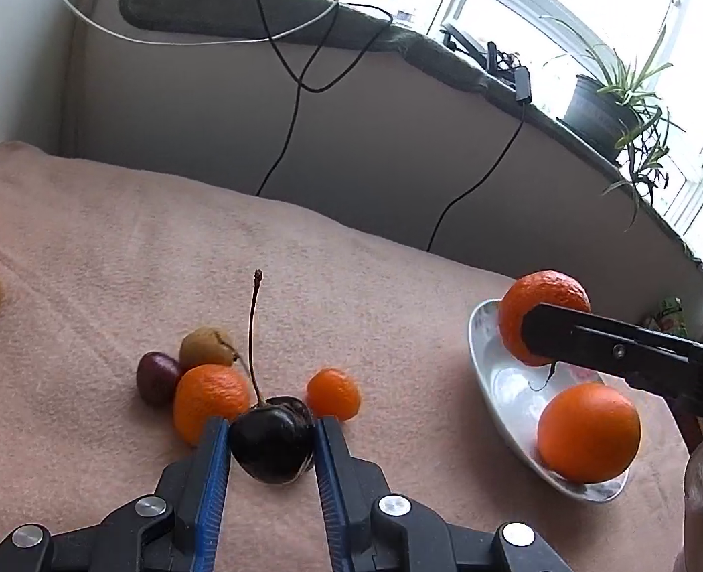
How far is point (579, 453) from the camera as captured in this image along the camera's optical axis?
20.7 centimetres

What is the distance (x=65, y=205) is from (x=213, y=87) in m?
0.234

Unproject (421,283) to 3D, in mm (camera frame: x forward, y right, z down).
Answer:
(355, 61, -3)

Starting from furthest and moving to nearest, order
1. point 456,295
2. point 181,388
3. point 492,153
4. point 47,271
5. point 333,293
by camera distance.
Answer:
point 492,153, point 456,295, point 333,293, point 47,271, point 181,388

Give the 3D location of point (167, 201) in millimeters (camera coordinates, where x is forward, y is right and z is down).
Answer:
(289, -138, -67)

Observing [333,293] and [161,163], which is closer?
[333,293]

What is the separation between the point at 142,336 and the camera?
0.190 meters

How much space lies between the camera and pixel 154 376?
0.161 m

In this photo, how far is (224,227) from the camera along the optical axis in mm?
293

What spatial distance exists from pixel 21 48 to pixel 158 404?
1.122ft

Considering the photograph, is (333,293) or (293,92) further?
(293,92)

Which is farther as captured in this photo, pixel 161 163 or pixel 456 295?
pixel 161 163

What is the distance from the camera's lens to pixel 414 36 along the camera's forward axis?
0.407 m

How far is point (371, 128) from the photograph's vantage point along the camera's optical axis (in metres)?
0.458

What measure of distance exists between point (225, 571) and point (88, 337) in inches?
5.10

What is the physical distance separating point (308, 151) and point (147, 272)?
28.8 centimetres

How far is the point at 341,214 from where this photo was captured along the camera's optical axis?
517mm

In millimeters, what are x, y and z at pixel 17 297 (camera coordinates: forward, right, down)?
(167, -177, 2)

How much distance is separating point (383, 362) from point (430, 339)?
0.184 feet

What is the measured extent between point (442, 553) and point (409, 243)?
0.513m

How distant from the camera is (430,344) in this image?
11.50 inches

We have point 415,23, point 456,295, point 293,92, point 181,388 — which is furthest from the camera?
point 415,23

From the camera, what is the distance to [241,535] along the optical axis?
5.36 inches
